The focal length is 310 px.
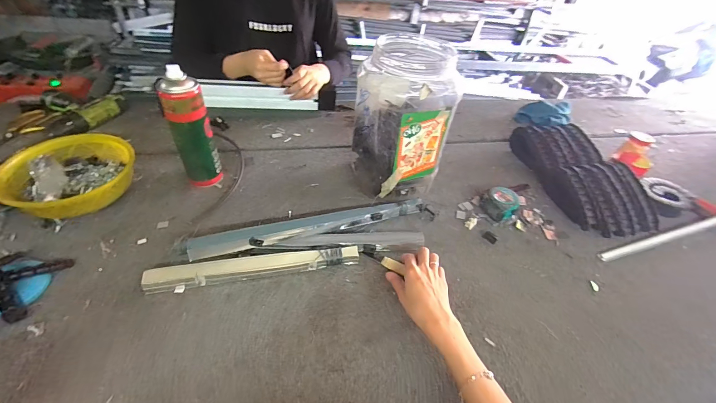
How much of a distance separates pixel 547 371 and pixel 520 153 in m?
0.487

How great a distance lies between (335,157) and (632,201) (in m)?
0.611

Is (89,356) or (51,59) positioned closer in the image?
(89,356)

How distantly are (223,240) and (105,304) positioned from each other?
0.573 ft

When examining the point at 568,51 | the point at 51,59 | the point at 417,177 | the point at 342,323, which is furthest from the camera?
the point at 568,51

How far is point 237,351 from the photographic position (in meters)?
0.414

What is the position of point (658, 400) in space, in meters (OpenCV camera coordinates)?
(0.395, 0.261, 0.414)

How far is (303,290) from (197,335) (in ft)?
0.496

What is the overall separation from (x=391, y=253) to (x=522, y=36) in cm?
195.4

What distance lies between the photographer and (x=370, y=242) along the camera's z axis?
547 mm

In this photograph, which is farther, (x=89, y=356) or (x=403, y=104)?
(x=403, y=104)

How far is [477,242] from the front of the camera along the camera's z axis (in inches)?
22.89

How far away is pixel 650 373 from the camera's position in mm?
434

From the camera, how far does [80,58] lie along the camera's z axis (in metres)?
1.465

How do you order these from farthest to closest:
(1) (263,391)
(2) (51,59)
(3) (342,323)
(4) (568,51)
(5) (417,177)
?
(4) (568,51) > (2) (51,59) > (5) (417,177) > (3) (342,323) > (1) (263,391)

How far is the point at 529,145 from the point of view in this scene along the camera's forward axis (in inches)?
29.44

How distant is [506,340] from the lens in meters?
0.456

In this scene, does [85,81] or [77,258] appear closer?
[77,258]

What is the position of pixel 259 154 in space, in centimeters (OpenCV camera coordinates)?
(-22.3, -10.6, 71.6)

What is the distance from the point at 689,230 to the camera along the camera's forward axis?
60.6 cm

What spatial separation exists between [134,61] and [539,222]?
5.866ft

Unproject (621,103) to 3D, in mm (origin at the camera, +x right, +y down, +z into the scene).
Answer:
(829, -309, 991)

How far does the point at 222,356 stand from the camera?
40.8 cm
